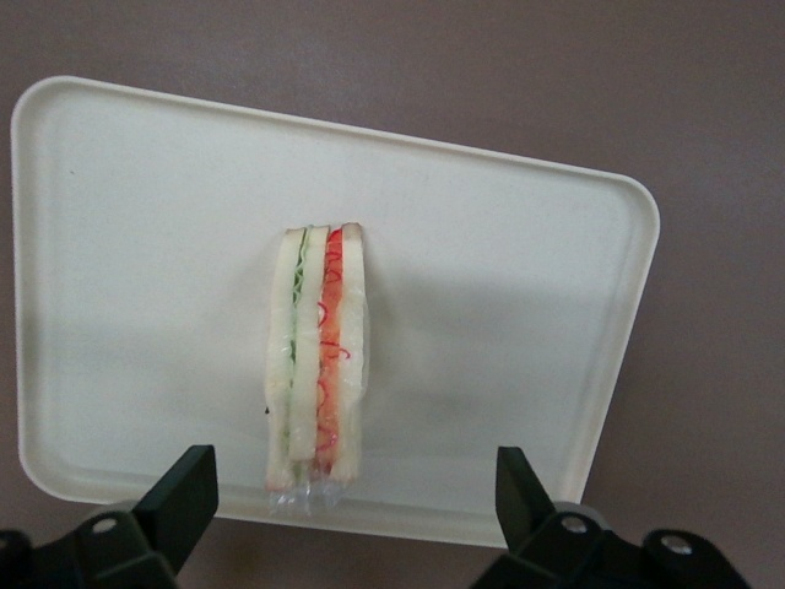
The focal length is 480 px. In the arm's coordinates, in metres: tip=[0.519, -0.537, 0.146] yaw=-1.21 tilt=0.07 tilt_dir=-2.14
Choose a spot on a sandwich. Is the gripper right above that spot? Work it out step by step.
Sandwich: pixel (317, 356)
Where the gripper would land: (364, 368)
Offset right in the image ≈ -0.025 m
Offset up in the image ≈ 0.005 m
Image right, in the arm's axes = (cos(yaw), sin(yaw)) = (cos(-1.21), sin(-1.21)) = (0.353, -0.936)
Image up, in the arm's axes = (-sin(yaw), cos(yaw)) = (0.936, 0.353)
Move = offset right × image right + offset up × image up = -0.025 × (0.353, -0.936) + 0.005 × (0.936, 0.353) = (-0.004, 0.025) m
Goal = tip + move = (0.519, -0.537) + (-0.004, 0.025) = (0.515, -0.512) m
Distance to move = √((-0.004)² + 0.025²) = 0.025 m
Lined up (within 0.02 m)? 0.025 ≥ 0.02, so no
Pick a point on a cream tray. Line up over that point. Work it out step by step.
Cream tray: pixel (491, 282)
Where the gripper would land: (364, 368)
Offset right in the image ≈ 0.080 m
Offset up in the image ≈ 0.031 m
Image right, in the arm's axes = (cos(yaw), sin(yaw)) = (cos(-1.21), sin(-1.21)) = (0.353, -0.936)
Image up, in the arm's axes = (-sin(yaw), cos(yaw)) = (0.936, 0.353)
Move = offset right × image right + offset up × image up = 0.080 × (0.353, -0.936) + 0.031 × (0.936, 0.353) = (0.057, -0.064) m
Goal = tip + move = (0.519, -0.537) + (0.057, -0.064) = (0.576, -0.601) m
Distance to move = √(0.057² + (-0.064)²) = 0.086 m
Lined up already (within 0.02 m)? 0.086 ≥ 0.02, so no
